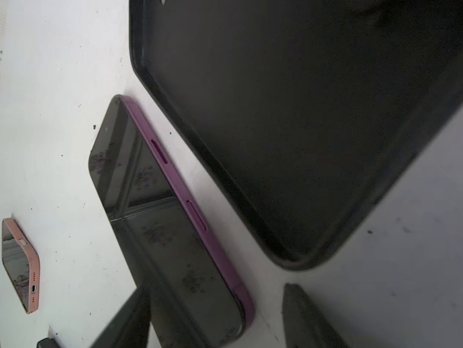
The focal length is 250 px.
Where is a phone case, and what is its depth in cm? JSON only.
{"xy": [234, 283], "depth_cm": 11.2}
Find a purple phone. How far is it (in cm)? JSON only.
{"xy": [177, 261], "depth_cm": 13.4}
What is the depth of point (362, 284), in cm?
8.3
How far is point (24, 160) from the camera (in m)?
0.350
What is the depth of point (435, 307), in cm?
7.1
